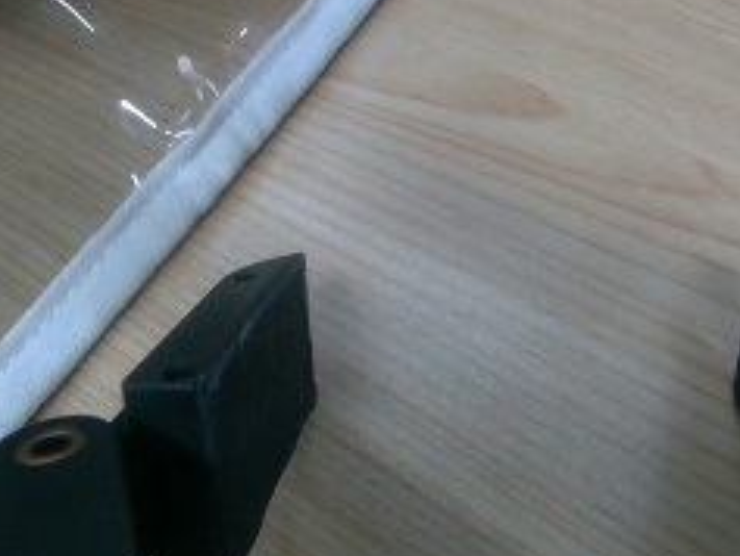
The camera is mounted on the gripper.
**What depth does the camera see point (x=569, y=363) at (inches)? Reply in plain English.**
Measured from the camera, point (x=569, y=363) is 4.1 in away.

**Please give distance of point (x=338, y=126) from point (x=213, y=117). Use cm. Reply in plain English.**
The 3D distance between point (x=338, y=126) and point (x=213, y=117) comes to 2.3 cm.

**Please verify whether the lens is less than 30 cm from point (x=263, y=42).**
Yes

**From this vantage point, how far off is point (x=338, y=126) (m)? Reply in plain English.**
Point (x=338, y=126) is at a depth of 0.133 m.

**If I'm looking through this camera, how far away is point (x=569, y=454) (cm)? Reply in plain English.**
Measured from the camera, point (x=569, y=454) is 9.7 cm away.

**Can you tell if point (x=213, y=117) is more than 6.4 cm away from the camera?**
Yes

